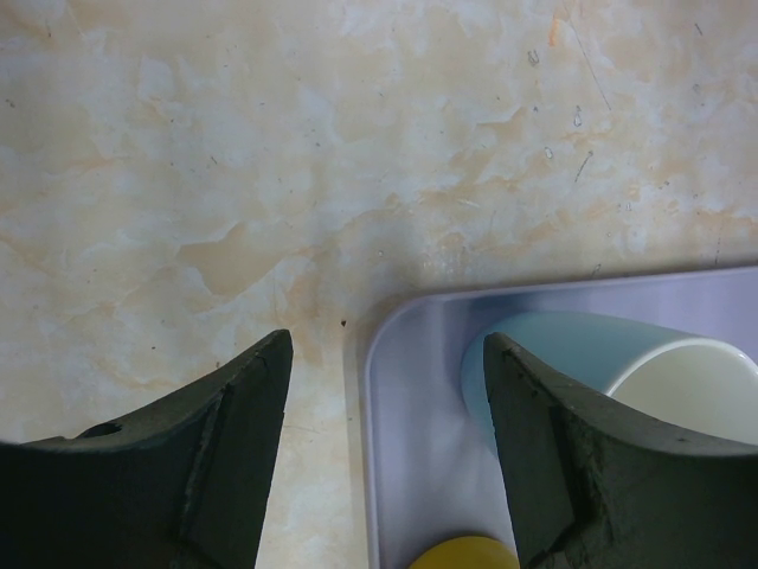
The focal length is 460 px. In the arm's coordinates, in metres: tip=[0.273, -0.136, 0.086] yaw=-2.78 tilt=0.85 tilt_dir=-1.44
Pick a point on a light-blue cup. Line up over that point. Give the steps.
Light-blue cup: at (598, 350)
Where the gripper would land: (351, 318)
Offset right in the picture ≈ 0.067 m
Offset up in the picture ≈ -0.003 m
Picture right, in the arm's axes = (cos(yaw), sin(yaw)) = (cos(-2.78), sin(-2.78)) = (-0.935, -0.354)
Picture up, in the arm's axes = (-sin(yaw), cos(yaw)) = (0.354, -0.935)
Move = offset right × picture right + offset up × picture up = 0.067 × (-0.935, -0.354) + (-0.003) × (0.354, -0.935) = (-0.064, -0.021) m
Goal = tip + move = (0.273, -0.136) + (-0.064, -0.021) = (0.209, -0.157) m
Length of the move = √((-0.064)² + (-0.021)²) = 0.067 m
Lined up to begin with (within 0.02 m)? 0.067 ≥ 0.02, so no
